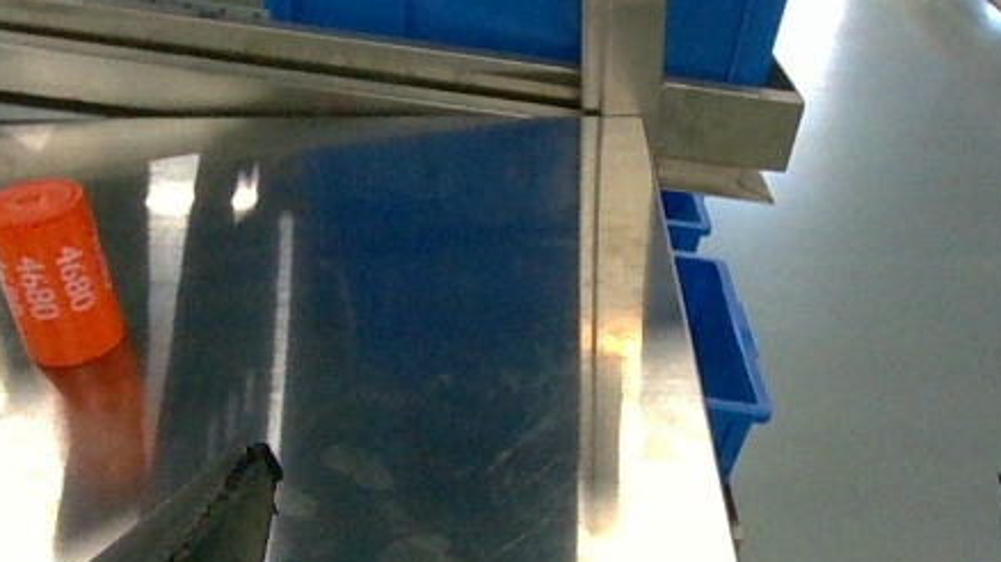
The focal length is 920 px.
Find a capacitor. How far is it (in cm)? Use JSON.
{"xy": [46, 273], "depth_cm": 43.0}
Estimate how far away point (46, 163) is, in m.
0.681
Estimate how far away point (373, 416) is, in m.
0.431
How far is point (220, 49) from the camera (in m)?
0.777
